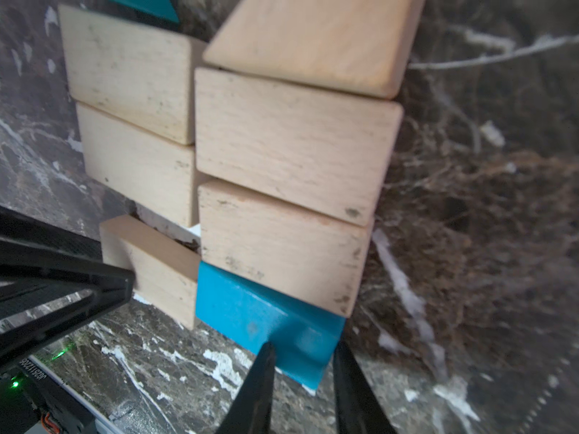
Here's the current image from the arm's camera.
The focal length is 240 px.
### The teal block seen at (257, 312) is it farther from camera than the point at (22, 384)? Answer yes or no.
no

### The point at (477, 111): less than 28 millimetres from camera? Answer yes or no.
no

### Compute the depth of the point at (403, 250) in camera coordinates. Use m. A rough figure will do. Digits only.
0.08

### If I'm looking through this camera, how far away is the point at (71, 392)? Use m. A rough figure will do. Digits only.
0.28

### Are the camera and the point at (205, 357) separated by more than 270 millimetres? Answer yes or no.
no

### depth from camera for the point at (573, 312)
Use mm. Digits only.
63

